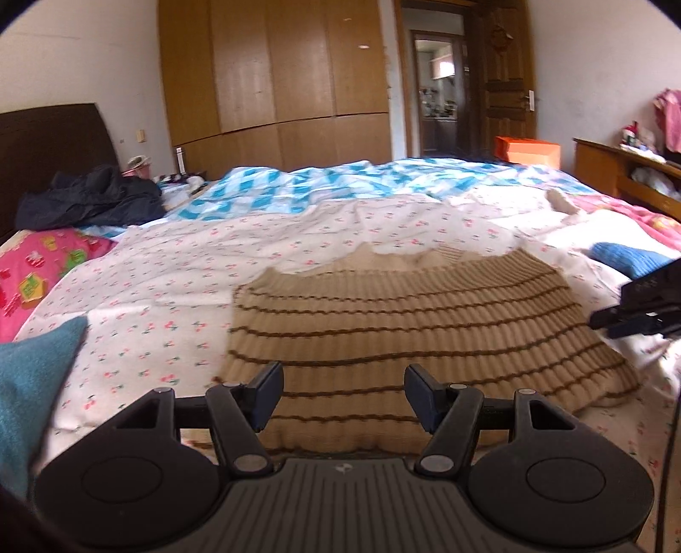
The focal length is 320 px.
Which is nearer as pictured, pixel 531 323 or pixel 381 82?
pixel 531 323

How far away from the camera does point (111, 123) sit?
1.178 meters

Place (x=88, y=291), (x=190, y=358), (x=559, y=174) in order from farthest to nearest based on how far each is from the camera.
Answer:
(x=559, y=174), (x=88, y=291), (x=190, y=358)

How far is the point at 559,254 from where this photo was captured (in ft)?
1.168

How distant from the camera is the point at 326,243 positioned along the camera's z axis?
476mm

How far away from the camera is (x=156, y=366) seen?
261 mm

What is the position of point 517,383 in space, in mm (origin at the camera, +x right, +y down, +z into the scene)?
(127, 63, 199)

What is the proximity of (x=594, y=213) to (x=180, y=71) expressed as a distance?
8.334ft

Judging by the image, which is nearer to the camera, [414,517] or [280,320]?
[414,517]

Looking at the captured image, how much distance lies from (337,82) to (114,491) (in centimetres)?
240.5

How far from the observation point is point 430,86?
415.3 centimetres

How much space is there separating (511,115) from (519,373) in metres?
2.837

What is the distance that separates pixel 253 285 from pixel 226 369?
115mm

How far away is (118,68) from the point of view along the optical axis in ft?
3.670

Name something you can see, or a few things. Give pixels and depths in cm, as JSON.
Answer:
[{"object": "cherry-print sheet", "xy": [171, 272], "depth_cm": 43.2}]

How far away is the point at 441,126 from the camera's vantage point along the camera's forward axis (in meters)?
4.452

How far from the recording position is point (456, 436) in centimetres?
6.9

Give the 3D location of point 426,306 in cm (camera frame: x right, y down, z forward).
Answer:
(7.4, 1.0, 27.5)
